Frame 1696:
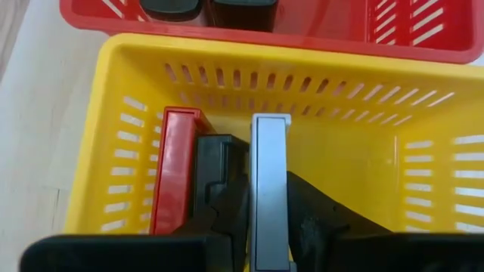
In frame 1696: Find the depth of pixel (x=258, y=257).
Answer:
8.3 centimetres.
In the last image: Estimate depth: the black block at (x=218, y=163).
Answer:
10.1 centimetres.
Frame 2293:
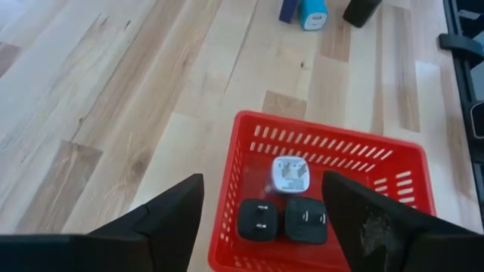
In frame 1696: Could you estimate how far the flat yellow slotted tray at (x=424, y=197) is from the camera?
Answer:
11.7 centimetres.
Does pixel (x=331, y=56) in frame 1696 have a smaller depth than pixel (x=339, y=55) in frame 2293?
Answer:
Yes.
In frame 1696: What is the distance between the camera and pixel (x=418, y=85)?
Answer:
9.1 centimetres.
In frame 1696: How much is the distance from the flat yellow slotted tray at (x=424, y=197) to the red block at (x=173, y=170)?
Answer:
11.7 centimetres.
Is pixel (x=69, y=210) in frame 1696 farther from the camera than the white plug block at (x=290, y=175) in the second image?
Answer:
No.
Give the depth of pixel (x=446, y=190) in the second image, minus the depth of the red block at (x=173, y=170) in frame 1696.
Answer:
14.4 centimetres.
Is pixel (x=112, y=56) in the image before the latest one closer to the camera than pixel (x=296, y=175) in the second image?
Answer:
Yes.
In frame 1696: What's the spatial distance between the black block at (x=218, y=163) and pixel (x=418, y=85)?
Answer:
8.3 centimetres.
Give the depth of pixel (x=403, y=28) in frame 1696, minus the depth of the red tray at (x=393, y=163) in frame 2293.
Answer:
-9.0 centimetres.
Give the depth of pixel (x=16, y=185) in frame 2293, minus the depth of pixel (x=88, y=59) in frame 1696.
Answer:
5.9 centimetres.
